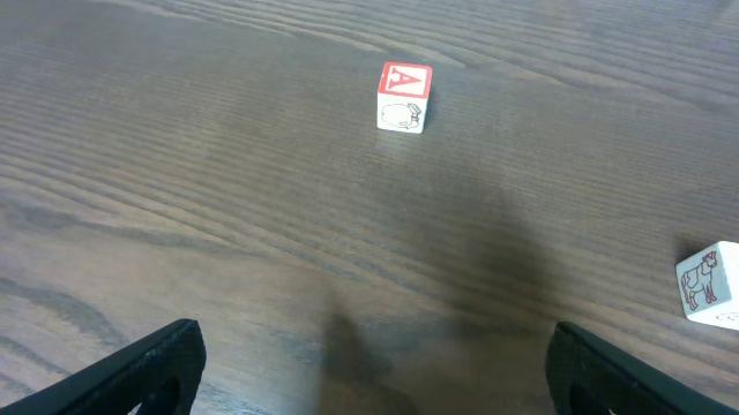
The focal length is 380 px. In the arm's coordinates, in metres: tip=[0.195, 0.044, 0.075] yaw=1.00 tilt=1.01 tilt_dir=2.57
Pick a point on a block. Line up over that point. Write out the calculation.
Block: pixel (404, 90)
Spot straight below the gripper: (370, 383)
Gap right in the image: about 0.020 m
Gap up in the image: about 0.156 m
Image right, in the arm's axes = (cos(yaw), sin(yaw)) = (cos(1.00), sin(1.00)) = (0.540, 0.841)
Image up, in the arm's axes = (-sin(yaw), cos(yaw)) = (-0.841, 0.540)
Move = gap right * image right + gap up * image up = 0.020 * (0.540, 0.841) + 0.156 * (-0.841, 0.540) = (-0.120, 0.101) m
New position = tip + move = (0.195, 0.044) + (-0.120, 0.101) = (0.075, 0.145) m
Length of the move = sqrt((-0.120)^2 + 0.101^2) = 0.157 m
Lined up before moving (within 0.02 m)? 0.157 >= 0.02, so no
